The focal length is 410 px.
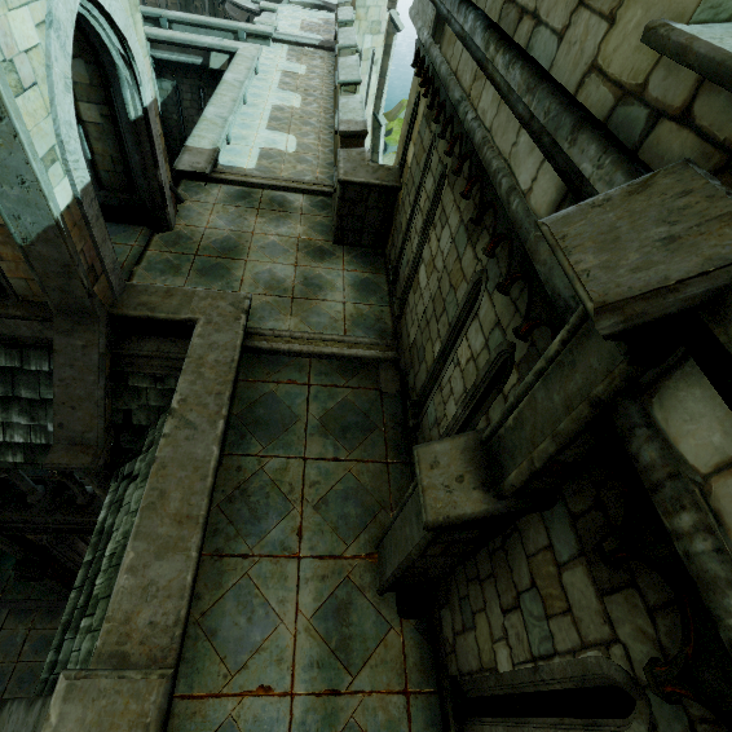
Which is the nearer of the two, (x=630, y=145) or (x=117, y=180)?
(x=630, y=145)

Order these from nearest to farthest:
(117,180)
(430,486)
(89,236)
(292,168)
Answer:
(430,486) < (89,236) < (117,180) < (292,168)

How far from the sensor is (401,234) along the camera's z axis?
778 centimetres

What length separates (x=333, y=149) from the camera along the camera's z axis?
12.8 metres

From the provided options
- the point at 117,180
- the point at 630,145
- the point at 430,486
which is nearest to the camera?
the point at 630,145

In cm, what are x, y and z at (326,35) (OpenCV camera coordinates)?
(-198, -1635, 2009)

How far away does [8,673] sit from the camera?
11.4 metres

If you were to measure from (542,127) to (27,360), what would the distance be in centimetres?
761

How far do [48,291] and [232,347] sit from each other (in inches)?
100

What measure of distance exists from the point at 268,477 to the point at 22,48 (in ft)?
17.6

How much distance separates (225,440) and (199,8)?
35.4m

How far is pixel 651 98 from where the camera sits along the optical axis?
1923 mm

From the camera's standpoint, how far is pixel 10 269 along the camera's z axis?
17.9ft

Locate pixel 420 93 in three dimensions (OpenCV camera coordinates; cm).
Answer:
(95, -477, 721)

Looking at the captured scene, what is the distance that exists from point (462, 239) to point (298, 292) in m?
4.02

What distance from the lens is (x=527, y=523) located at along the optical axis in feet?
10.1

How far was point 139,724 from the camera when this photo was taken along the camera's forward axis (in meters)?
3.25

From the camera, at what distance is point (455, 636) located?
164 inches

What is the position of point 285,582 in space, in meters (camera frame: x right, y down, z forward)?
(-0.95, 2.52, 4.84)

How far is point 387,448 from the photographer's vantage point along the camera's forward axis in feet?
20.4

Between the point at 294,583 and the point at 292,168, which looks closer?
the point at 294,583

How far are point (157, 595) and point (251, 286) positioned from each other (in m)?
5.39

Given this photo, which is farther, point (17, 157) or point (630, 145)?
point (17, 157)
